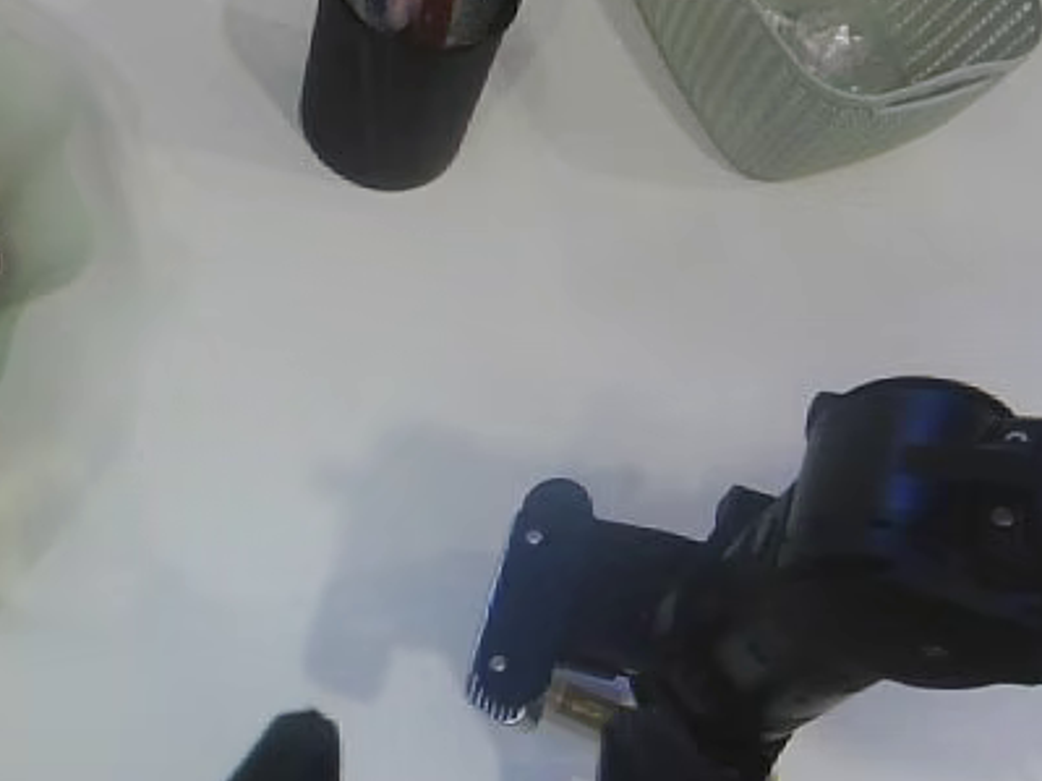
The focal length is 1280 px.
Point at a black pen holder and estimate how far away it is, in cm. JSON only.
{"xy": [385, 97], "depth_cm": 54.7}
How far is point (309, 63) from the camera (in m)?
0.582
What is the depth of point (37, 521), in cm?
52.0
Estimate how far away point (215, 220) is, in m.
0.585
